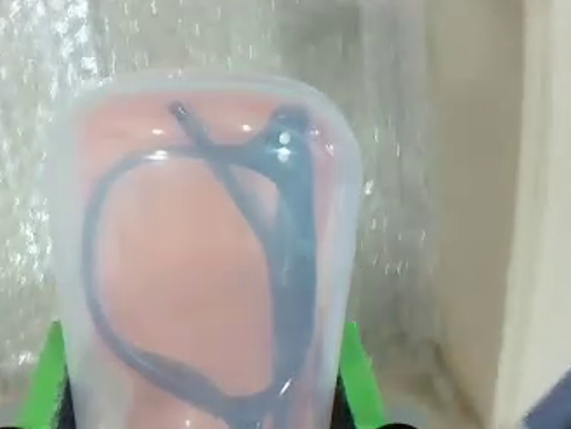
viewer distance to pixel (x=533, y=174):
20 centimeters.
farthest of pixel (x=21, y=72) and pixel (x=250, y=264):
Pixel (x=21, y=72).
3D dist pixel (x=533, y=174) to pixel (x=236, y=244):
12 centimeters.
